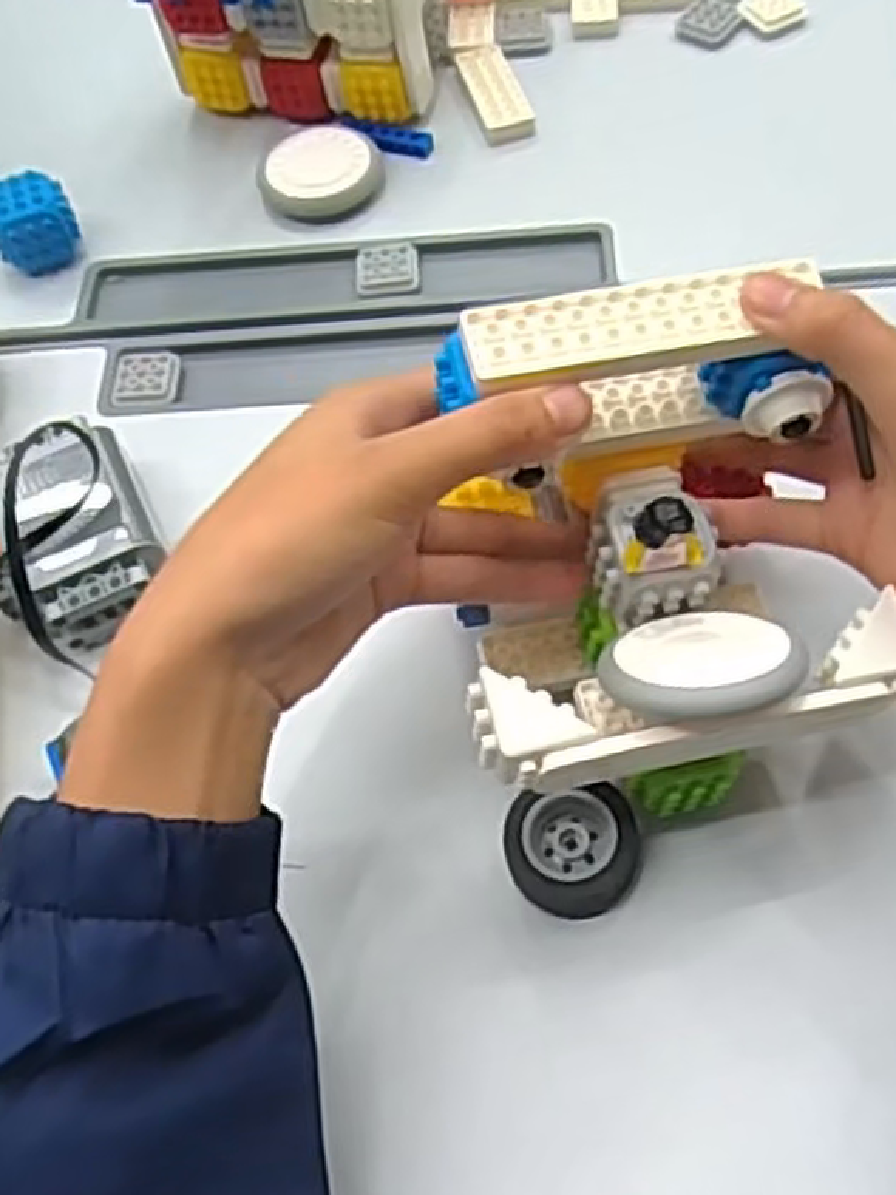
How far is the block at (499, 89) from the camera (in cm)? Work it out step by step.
Edges: (476, 48), (516, 140)
Actual span ≈ 4.9 cm
Span in pixels = √((516 - 476)² + (140 - 48)²) = 100 px
Focal length ≈ 1220 px
Depth = focal length · actual span / span in pixels = 1220 · 4.9 / 100 = 59.8 cm
